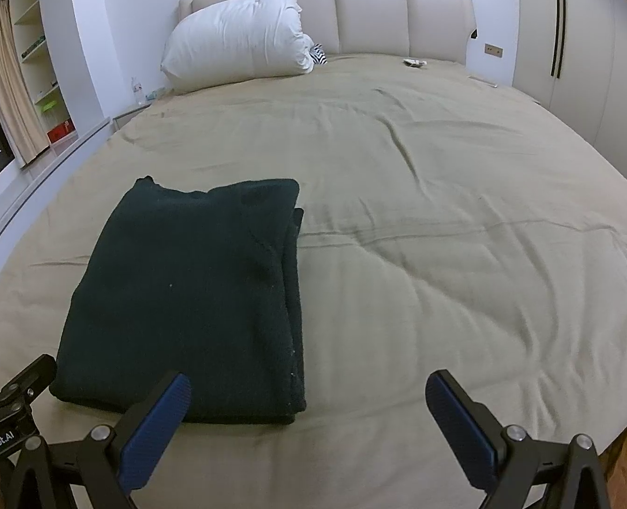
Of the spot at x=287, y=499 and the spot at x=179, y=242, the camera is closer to the spot at x=287, y=499.
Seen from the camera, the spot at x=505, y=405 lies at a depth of 151 mm.
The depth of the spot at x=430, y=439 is 146 mm.
